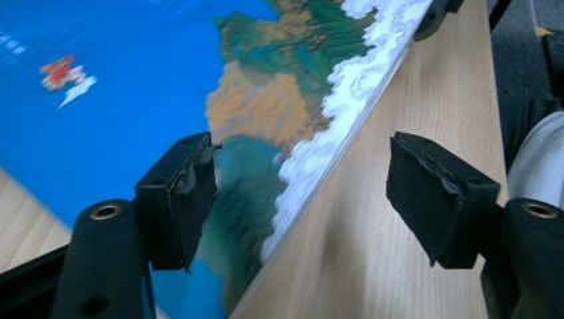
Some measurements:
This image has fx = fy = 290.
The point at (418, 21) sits 5.0 in from the camera.
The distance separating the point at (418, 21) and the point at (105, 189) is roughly 6.1 in.
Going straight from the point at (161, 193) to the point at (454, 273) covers 4.8 in.
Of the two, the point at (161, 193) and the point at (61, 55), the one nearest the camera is the point at (161, 193).
